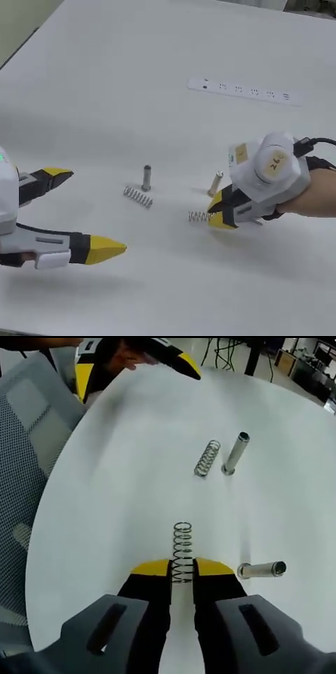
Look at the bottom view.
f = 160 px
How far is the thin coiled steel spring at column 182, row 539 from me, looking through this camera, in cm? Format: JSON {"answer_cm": 14.7}
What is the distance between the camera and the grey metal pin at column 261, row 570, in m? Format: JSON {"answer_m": 0.099}
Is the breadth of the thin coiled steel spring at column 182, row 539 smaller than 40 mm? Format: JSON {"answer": true}
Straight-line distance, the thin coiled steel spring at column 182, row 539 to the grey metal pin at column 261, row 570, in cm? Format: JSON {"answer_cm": 7.8}
